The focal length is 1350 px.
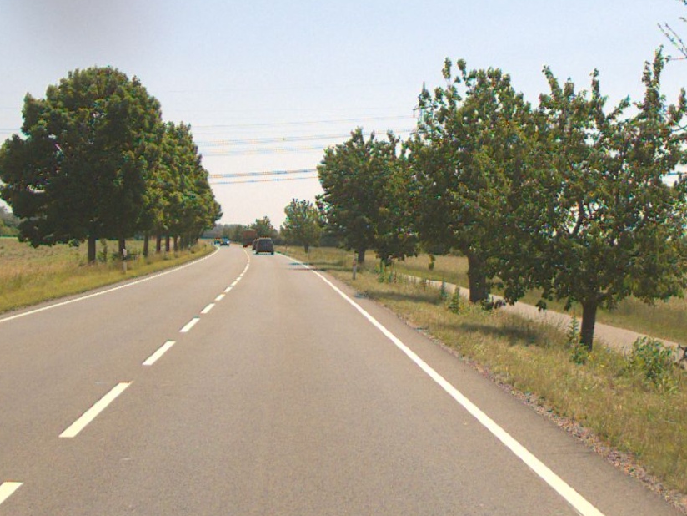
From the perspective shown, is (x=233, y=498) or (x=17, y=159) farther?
(x=17, y=159)

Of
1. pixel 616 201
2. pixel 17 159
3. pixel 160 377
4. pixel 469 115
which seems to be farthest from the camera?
pixel 17 159

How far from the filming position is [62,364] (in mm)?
16358

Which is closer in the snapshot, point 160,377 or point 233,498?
point 233,498

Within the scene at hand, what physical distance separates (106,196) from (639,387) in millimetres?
55827

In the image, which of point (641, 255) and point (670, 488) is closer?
point (670, 488)

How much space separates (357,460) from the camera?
951cm

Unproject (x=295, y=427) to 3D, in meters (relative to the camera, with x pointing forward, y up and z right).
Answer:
(11.10, -1.33, -0.40)

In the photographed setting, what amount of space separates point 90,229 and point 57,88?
7519 mm

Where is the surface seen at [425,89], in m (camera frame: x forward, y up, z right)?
(40.53, 4.83, 2.46)

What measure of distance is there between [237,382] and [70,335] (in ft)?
23.7

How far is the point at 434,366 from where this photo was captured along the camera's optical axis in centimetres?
1670

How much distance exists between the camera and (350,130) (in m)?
76.6

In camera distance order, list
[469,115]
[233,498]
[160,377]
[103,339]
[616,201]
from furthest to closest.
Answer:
[469,115] > [616,201] > [103,339] > [160,377] > [233,498]

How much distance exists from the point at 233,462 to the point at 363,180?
65.1 m

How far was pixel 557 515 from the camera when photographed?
776 centimetres

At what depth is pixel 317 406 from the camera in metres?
12.6

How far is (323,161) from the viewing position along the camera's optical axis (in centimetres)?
7604

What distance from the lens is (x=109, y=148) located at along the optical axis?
66515 millimetres

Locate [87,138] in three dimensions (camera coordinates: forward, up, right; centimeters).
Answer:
(6766, 576, -1289)

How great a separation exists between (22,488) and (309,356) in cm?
981

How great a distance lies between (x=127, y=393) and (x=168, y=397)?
483 mm

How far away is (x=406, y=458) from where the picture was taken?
32.1 ft
